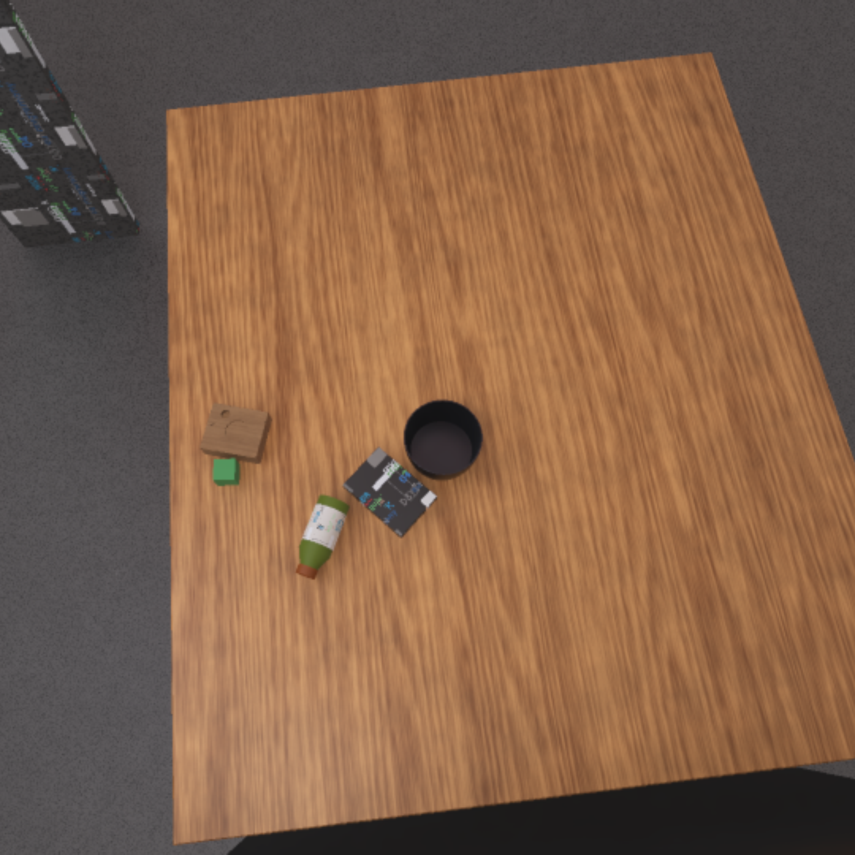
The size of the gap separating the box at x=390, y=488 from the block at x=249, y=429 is 0.136 m.
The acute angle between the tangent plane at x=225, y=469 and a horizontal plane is 1 degree.
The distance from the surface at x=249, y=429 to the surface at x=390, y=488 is 0.234 m.
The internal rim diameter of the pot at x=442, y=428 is 0.112 m.
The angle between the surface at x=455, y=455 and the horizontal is 0 degrees.
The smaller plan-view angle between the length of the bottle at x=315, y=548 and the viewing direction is 15 degrees.
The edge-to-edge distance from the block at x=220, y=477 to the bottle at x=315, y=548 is 0.128 m.
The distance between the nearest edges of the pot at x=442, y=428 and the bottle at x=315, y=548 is 0.112 m.
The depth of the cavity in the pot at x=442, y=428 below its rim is 0.064 m.
